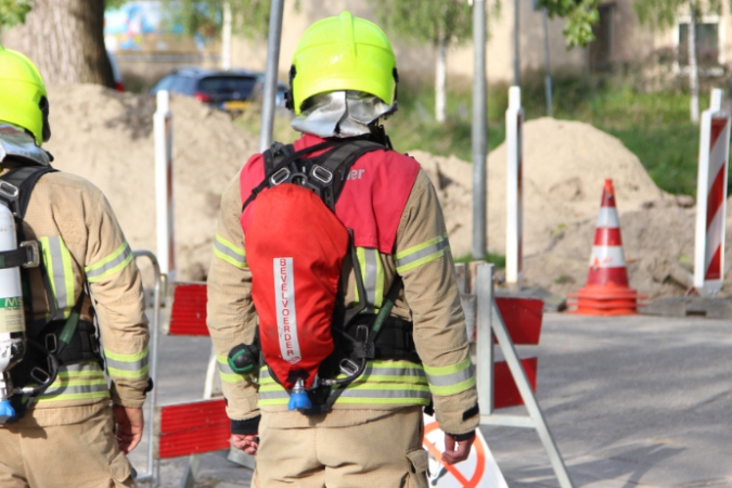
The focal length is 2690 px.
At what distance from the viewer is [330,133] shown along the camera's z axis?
21.0 feet

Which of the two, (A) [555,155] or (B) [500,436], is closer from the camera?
(B) [500,436]

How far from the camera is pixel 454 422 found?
21.1 feet

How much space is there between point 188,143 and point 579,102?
132 ft

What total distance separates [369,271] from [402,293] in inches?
7.4

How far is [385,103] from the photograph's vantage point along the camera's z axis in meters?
6.57

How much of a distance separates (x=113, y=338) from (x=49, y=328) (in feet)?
0.82

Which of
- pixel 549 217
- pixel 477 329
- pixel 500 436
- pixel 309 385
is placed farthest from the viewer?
pixel 549 217

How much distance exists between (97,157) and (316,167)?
2126cm

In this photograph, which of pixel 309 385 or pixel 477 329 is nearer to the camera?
pixel 309 385

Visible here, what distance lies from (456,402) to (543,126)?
95.2ft

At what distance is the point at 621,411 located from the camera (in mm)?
15395

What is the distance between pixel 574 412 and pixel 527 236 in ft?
45.3

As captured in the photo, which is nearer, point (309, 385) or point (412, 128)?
point (309, 385)

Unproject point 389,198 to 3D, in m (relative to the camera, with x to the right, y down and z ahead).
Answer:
(0.06, -0.10, 6.22)

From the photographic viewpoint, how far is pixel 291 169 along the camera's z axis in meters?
6.30

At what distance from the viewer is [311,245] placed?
603 cm

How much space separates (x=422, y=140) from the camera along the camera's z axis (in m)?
41.9

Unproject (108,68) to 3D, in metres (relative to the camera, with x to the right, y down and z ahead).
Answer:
(-2.79, -1.90, 29.21)

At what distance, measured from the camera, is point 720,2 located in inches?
2359

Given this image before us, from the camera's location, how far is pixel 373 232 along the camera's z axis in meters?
6.20

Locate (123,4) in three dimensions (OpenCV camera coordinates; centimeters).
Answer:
(-714, -703, 7907)

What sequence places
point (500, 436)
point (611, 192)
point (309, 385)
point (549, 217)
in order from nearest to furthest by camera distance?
point (309, 385) < point (500, 436) < point (611, 192) < point (549, 217)
